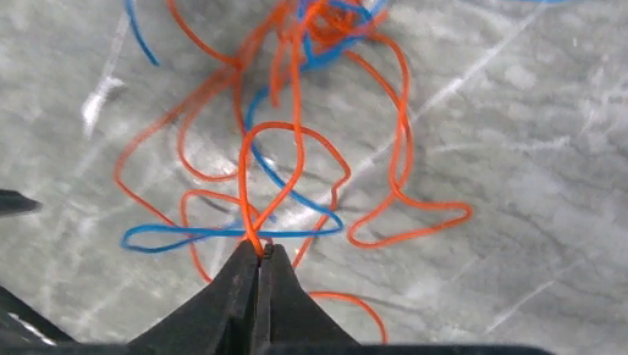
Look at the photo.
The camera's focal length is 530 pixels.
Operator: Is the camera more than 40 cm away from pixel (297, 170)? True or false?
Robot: false
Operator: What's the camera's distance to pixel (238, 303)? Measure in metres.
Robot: 0.095 m
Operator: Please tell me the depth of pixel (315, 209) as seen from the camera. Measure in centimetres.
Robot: 21.3 cm
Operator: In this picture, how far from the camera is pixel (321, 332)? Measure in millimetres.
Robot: 82 mm
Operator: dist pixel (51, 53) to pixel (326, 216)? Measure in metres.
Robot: 0.148 m
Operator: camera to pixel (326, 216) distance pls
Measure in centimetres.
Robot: 21.2 cm
